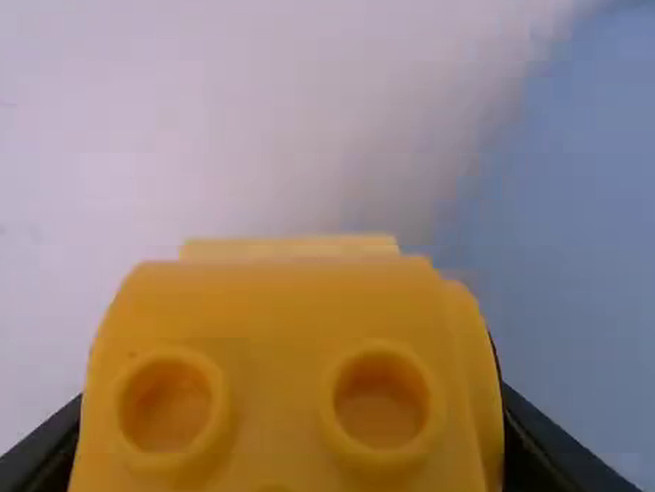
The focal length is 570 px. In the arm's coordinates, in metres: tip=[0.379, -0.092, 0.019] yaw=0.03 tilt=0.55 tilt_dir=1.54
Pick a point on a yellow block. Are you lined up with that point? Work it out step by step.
Yellow block: at (282, 475)
Spot straight below the gripper: (300, 413)
Offset right in the picture ≈ -0.003 m
Offset up in the picture ≈ 0.005 m (measured parallel to the ground, though from here the point appears below the landing spot)
Picture right, in the arm's axes = (cos(yaw), sin(yaw)) = (cos(0.03), sin(0.03)) = (1.000, 0.030)
Picture up, in the arm's axes = (-sin(yaw), cos(yaw)) = (-0.030, 1.000)
Move = offset right × picture right + offset up × picture up = -0.003 × (1.000, 0.030) + 0.005 × (-0.030, 1.000) = (-0.003, 0.005) m
Goal = tip + move = (0.379, -0.092) + (-0.003, 0.005) = (0.376, -0.087) m
Length of the move = √((-0.003)² + 0.005²) = 0.006 m
Lined up (within 0.02 m)? 0.006 < 0.02, so yes
